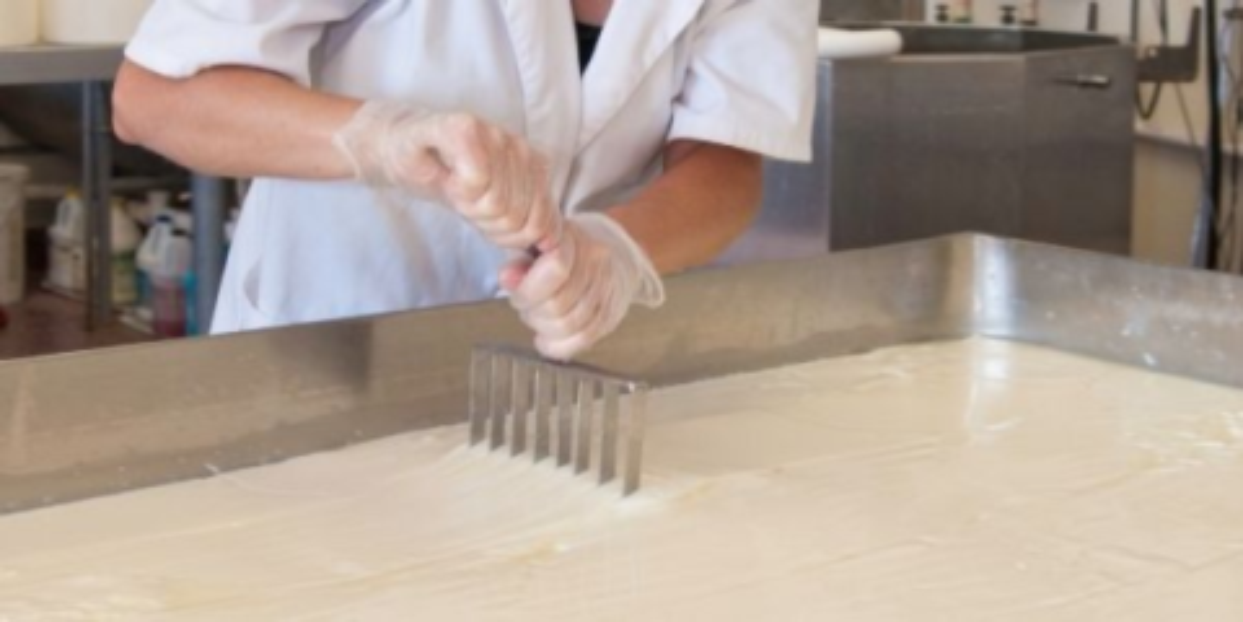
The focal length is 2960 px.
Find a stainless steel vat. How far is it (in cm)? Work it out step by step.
Pixel: (964, 143)
Edges: (767, 185), (1130, 112)
Apparent span = sqrt((1130 - 767)**2 + (185 - 112)**2) = 370 px
Actual span ~ 54.6 cm
Depth = focal length * actual span / apparent span = 2960 * 54.6 / 370 = 436.8 cm
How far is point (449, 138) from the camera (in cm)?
268.1
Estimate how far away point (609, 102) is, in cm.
311.6
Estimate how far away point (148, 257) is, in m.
5.733
